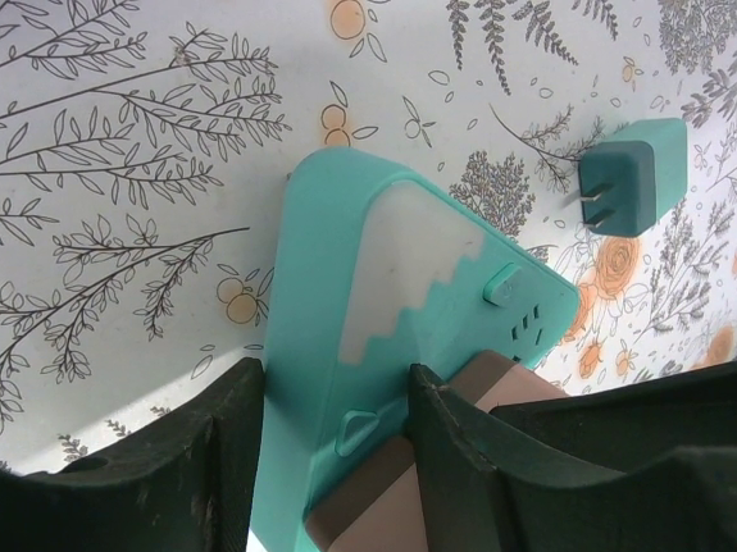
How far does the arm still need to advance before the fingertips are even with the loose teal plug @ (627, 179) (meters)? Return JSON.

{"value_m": 0.102}

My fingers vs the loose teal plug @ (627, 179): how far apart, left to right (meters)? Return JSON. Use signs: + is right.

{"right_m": 0.127}

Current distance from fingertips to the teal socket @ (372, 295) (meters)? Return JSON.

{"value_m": 0.036}

